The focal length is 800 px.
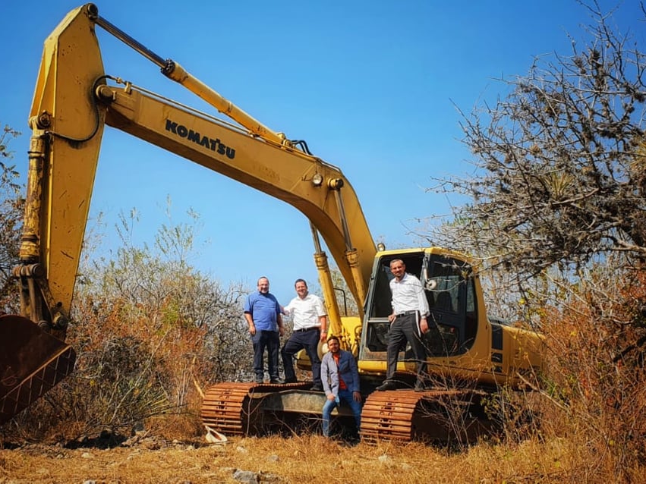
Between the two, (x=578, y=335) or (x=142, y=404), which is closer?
(x=578, y=335)

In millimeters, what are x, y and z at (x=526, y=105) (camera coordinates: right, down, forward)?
(1768, -1194, 7105)

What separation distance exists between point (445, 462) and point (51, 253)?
413 cm

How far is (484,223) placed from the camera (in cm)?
716

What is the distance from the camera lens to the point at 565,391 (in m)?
6.95

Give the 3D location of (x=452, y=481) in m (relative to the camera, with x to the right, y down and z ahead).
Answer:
(1.05, 1.95, 6.60)

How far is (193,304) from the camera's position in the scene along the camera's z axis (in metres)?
17.0

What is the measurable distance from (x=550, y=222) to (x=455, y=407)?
3.16 meters

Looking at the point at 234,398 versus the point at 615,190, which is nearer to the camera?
the point at 615,190

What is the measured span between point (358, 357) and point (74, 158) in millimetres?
4367

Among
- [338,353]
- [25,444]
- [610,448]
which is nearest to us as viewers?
[610,448]

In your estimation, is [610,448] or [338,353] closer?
[610,448]

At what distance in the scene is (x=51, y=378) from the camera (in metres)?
6.89

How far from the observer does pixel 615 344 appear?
7.10 meters

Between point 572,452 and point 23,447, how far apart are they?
4841mm

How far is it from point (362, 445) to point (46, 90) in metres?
4.88

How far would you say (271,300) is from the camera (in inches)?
429

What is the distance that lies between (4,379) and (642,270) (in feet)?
18.1

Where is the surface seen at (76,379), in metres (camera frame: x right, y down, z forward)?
(-3.08, 1.72, 9.88)

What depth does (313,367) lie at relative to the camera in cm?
1021

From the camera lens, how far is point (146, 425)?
33.5 ft

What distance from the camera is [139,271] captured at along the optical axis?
1812cm

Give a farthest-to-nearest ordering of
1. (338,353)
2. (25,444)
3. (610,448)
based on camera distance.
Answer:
(338,353) → (25,444) → (610,448)
